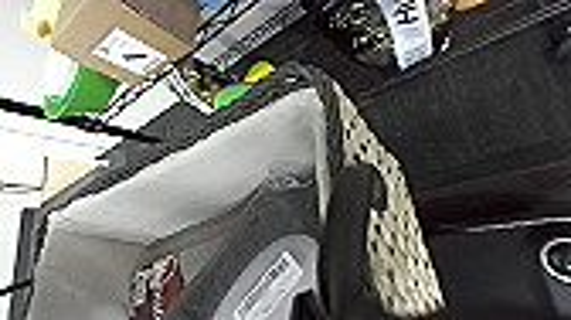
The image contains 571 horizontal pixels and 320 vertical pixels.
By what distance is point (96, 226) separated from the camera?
360 mm

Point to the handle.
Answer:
(351, 212)

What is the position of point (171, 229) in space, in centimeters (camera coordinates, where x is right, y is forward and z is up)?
(-13.9, 38.9, -8.8)

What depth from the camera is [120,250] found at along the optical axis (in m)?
0.393

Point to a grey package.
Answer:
[263, 280]

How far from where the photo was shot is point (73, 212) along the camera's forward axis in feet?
1.113

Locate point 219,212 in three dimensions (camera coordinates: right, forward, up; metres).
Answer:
(-0.070, 0.357, -0.060)

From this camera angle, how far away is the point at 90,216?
13.57 inches

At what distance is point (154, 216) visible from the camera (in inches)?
13.87

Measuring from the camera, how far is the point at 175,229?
0.390m

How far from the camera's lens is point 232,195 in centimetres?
32.4

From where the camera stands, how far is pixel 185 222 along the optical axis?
376 millimetres
